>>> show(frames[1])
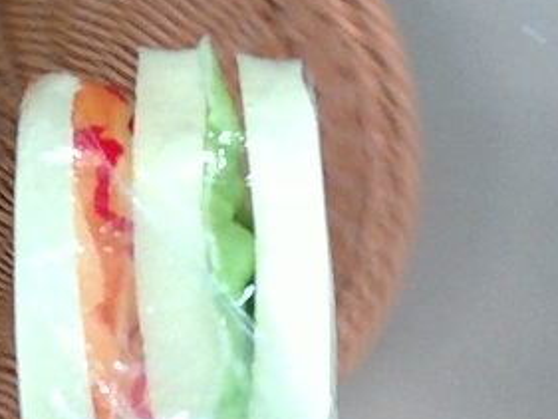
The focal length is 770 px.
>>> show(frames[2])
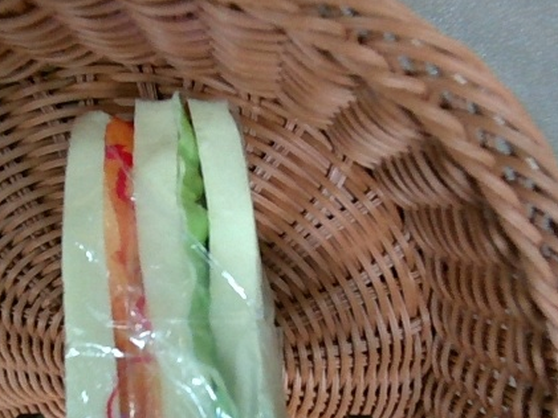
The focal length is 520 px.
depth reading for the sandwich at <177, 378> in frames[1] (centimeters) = 10.9
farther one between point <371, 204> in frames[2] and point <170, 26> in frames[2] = point <371, 204> in frames[2]
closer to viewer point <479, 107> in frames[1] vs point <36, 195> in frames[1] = point <36, 195> in frames[1]
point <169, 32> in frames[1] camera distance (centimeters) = 31.4
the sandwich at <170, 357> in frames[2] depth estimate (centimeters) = 11.7
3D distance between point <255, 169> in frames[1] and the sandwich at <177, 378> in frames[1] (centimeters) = 3.5
